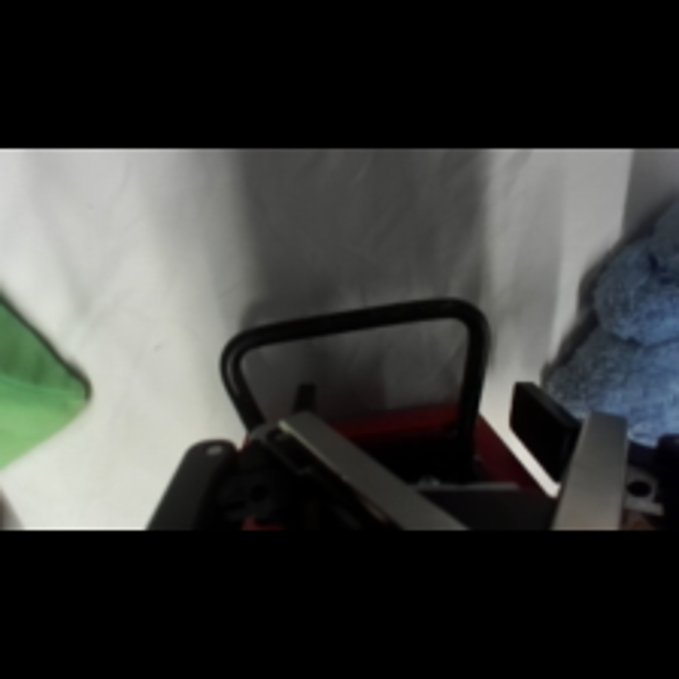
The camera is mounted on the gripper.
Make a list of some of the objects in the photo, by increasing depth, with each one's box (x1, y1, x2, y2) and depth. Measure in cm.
1. green cloth: [0, 303, 88, 470]; 15.4 cm
2. blue teddy bear: [546, 203, 679, 449]; 15.6 cm

